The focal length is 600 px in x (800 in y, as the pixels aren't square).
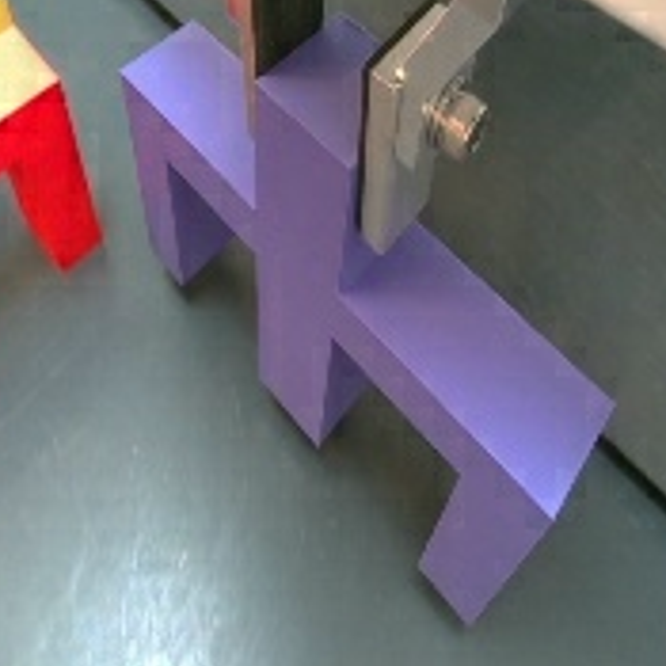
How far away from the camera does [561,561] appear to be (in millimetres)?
216

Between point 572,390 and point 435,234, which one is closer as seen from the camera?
point 572,390

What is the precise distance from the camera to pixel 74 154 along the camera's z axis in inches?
8.45

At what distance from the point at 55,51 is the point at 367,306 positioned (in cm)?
23.2

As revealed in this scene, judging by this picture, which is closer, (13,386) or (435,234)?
(13,386)

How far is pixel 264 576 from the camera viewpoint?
7.99 inches

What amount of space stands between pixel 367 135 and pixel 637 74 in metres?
0.139

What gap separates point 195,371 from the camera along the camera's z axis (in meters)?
0.230

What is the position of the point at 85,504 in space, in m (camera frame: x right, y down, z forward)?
(-0.087, 0.045, 0.205)

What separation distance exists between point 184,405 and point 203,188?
7.1 cm

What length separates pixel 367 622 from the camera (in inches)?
7.90

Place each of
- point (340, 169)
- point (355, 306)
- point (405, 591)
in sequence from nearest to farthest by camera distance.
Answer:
point (340, 169) < point (355, 306) < point (405, 591)

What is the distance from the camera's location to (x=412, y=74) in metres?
0.111

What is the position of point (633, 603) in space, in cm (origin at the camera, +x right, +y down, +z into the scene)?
(10.3, 6.9, 21.3)

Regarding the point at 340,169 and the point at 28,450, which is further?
the point at 28,450

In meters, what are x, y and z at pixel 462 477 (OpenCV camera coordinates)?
(0.032, 0.027, 0.154)

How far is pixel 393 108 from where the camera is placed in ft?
0.373

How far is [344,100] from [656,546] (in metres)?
0.172

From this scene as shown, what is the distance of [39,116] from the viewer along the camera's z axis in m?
0.194

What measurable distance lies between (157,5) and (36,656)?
24.9 cm

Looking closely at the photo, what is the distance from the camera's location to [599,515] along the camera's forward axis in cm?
22.5

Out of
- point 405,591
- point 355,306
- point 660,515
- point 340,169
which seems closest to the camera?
point 340,169

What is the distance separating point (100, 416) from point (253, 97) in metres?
0.119
